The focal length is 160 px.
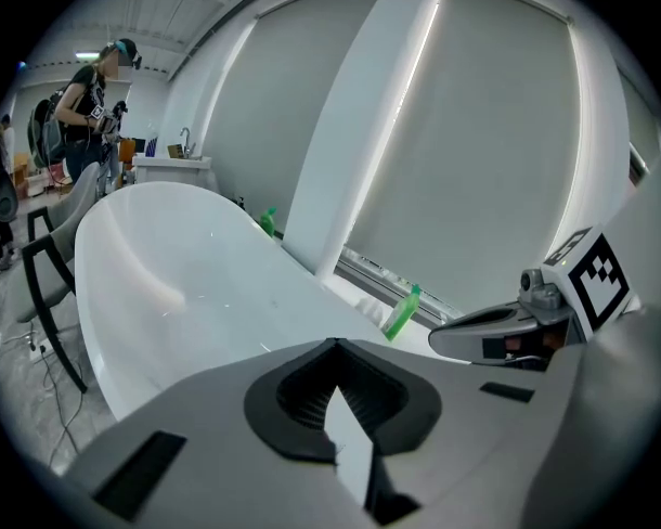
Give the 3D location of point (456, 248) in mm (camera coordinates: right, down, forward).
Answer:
(467, -56, 514)

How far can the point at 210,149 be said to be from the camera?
106.3 centimetres

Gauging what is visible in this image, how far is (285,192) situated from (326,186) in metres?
0.395

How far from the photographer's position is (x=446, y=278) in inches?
21.82

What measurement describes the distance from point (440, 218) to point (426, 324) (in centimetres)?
51.5

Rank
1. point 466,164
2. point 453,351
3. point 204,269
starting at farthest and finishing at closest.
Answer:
point 204,269 > point 466,164 > point 453,351

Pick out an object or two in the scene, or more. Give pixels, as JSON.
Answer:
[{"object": "tub", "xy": [180, 300]}]

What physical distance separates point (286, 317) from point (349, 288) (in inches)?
13.01

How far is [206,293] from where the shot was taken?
27.87 inches

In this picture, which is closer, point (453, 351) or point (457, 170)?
point (453, 351)

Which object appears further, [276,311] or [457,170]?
[276,311]

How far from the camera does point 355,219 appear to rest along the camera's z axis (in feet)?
2.194

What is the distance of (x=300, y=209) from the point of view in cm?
59.2

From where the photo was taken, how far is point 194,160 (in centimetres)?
73.0

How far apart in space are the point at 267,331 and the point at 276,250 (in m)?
0.361

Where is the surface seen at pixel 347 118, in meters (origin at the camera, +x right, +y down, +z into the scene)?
(0.053, -0.477, 0.425)

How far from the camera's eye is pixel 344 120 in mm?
431

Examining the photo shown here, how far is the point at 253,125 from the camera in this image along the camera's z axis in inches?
31.87
